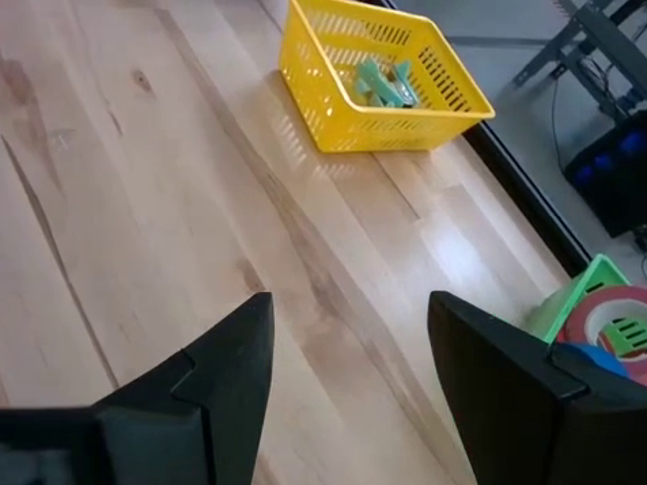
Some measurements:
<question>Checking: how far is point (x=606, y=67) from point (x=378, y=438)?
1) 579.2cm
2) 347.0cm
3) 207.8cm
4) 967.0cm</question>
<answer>2) 347.0cm</answer>
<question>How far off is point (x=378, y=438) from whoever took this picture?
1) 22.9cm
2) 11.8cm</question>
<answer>1) 22.9cm</answer>
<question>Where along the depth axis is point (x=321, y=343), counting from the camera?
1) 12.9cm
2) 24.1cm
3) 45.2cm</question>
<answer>2) 24.1cm</answer>
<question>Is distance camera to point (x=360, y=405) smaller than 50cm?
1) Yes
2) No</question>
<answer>1) Yes</answer>
